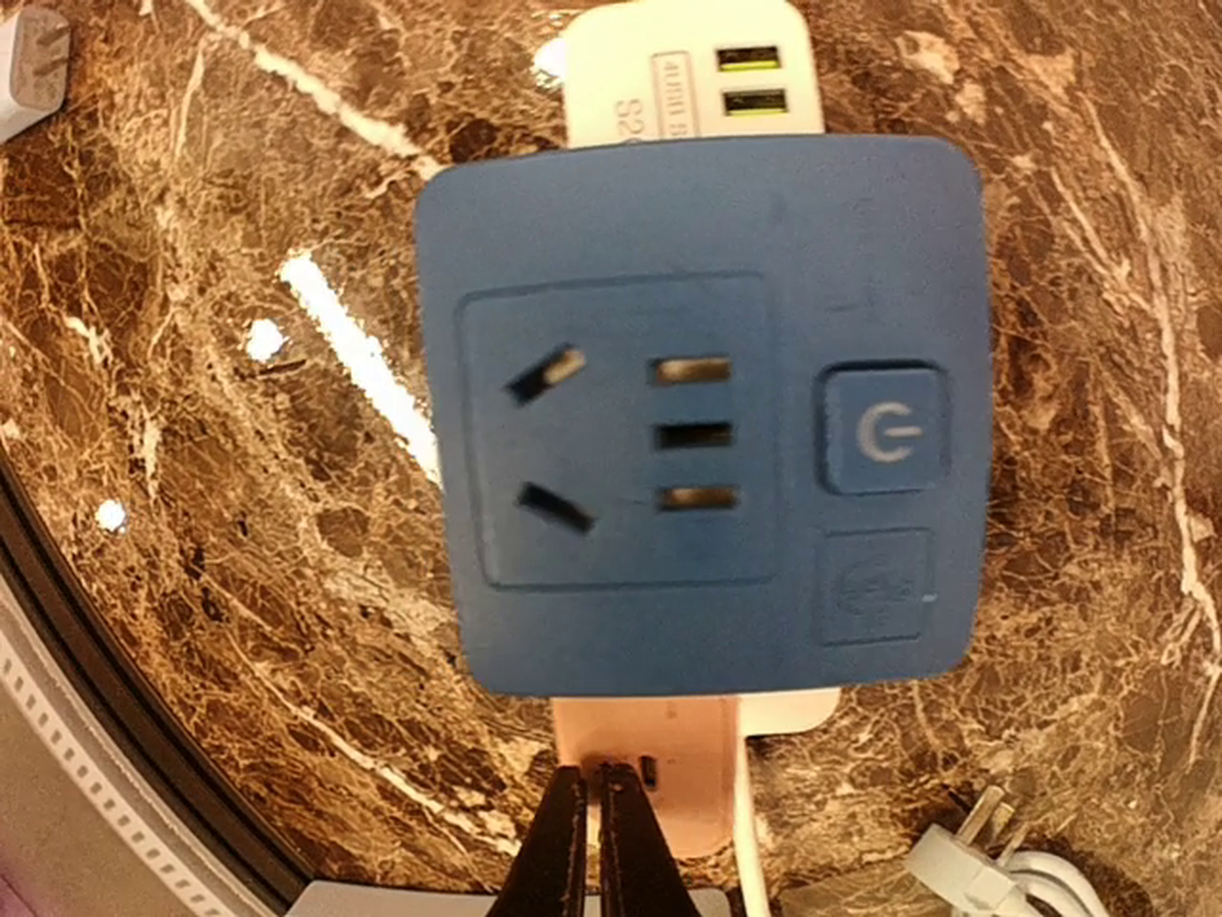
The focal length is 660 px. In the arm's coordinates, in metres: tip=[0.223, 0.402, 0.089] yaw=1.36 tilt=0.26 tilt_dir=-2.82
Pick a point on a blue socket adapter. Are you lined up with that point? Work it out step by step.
Blue socket adapter: at (711, 377)
Spot straight below the gripper: (636, 597)
Gap right in the picture ≈ 0.015 m
Gap up in the picture ≈ 0.065 m
Picture right, in the arm's axes = (cos(yaw), sin(yaw)) = (cos(1.36), sin(1.36)) = (0.209, 0.978)
Picture up, in the arm's axes = (-sin(yaw), cos(yaw)) = (-0.978, 0.209)
Move = gap right * picture right + gap up * picture up = 0.015 * (0.209, 0.978) + 0.065 * (-0.978, 0.209) = (-0.060, 0.028) m
Target = tip + move = (0.223, 0.402) + (-0.060, 0.028) = (0.163, 0.430) m
Length of the move = sqrt((-0.060)^2 + 0.028^2) = 0.066 m
Lined up (within 0.02 m)? 0.066 >= 0.02, so no
